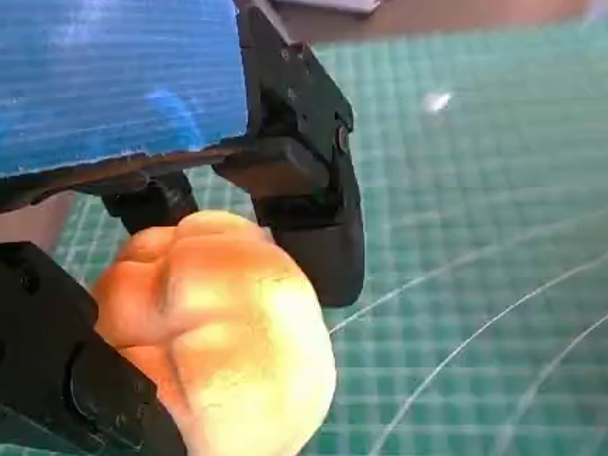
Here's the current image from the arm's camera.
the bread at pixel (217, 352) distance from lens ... 12 centimetres
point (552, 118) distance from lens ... 26 centimetres
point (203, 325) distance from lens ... 12 centimetres
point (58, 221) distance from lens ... 24 centimetres
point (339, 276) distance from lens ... 14 centimetres
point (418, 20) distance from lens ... 131 centimetres
